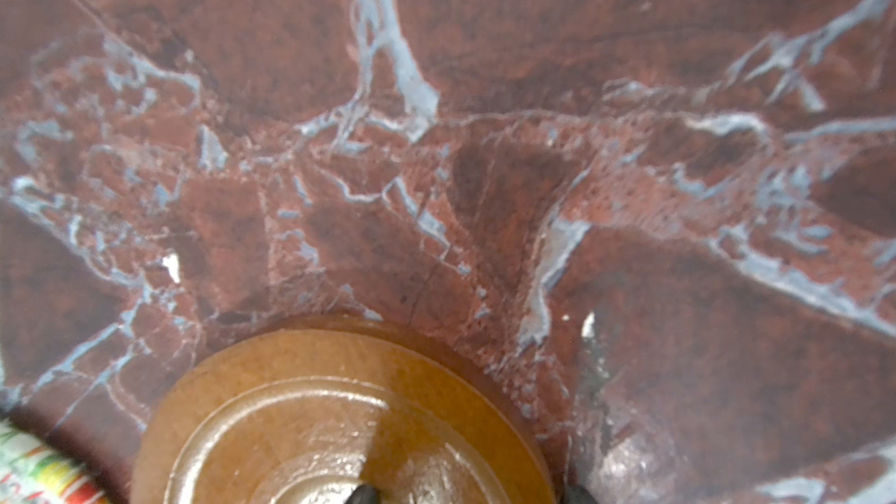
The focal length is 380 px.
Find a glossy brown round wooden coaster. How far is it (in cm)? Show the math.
Pixel: (317, 409)
Endpoints: (135, 469), (545, 469)
Apparent size = 545 - 135 = 410 px
Physical size ≈ 9.8 cm
Distance from the camera = focal length * physical size / apparent size = 380 * 9.8 / 410 = 9.1 cm
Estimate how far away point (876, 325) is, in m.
0.083
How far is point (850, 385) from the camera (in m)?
0.086
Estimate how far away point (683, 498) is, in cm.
9.4
